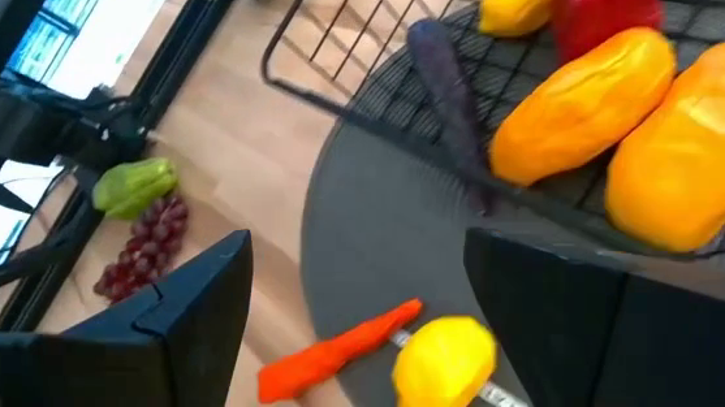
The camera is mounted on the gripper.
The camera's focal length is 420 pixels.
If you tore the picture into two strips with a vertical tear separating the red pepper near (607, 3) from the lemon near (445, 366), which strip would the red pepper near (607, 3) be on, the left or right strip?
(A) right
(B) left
A
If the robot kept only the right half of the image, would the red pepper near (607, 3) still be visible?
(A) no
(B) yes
B
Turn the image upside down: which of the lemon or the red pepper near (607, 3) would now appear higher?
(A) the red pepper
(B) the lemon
B
